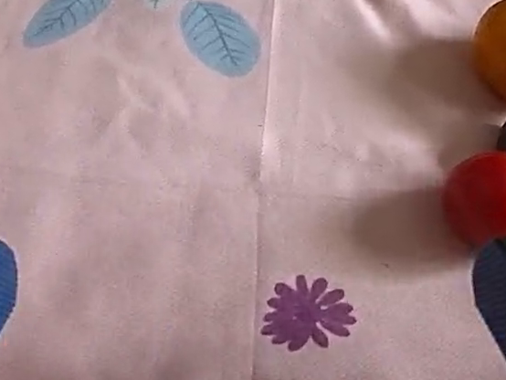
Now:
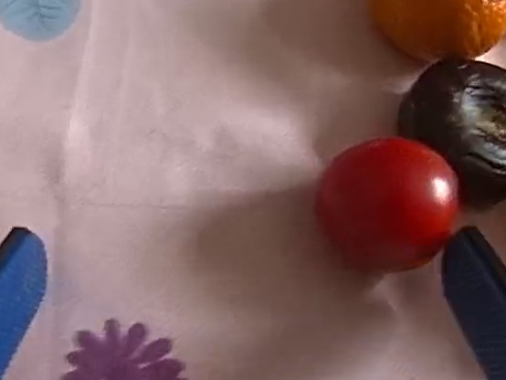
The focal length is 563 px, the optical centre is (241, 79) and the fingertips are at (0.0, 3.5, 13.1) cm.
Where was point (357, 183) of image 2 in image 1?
[472, 183]
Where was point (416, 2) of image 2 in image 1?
out of view
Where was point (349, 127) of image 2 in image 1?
[463, 147]
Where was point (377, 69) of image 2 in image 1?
[482, 106]
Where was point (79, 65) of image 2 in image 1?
[266, 96]
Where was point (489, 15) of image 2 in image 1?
out of view
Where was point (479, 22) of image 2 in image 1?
out of view
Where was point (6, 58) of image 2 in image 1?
[208, 87]
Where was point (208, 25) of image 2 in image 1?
[359, 70]
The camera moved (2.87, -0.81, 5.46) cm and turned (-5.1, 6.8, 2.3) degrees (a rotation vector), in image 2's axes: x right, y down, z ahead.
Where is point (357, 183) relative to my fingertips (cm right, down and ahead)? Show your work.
In image 1: (472, 183)
Lens distortion: too large to triangulate
Depth: about 11.4 cm
Right of the camera = (x - centre x) * depth / focal length = (357 - 241) * 11.4 / 563 = 2.3 cm
Down from the camera = (y - centre y) * depth / focal length = (183 - 79) * 11.4 / 563 = 2.1 cm
Offset = (right, down, depth) - fingertips = (2.3, 2.1, 11.4) - (0.0, 3.5, 13.1) = (2.3, -1.4, -1.7) cm
If I closed now, would that point be between the fingertips? maybe
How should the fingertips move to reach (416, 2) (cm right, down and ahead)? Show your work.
In image 1: out of view, so can't triangulate
Depth: about 14.5 cm
Right of the camera: about 4.7 cm
Down from the camera: about -2.1 cm
Offset = (right, down, depth) - fingertips = (4.7, -2.1, 14.5) - (0.0, 3.5, 13.1) = (4.7, -5.6, 1.4) cm
If I closed now, would that point be between the fingertips? no
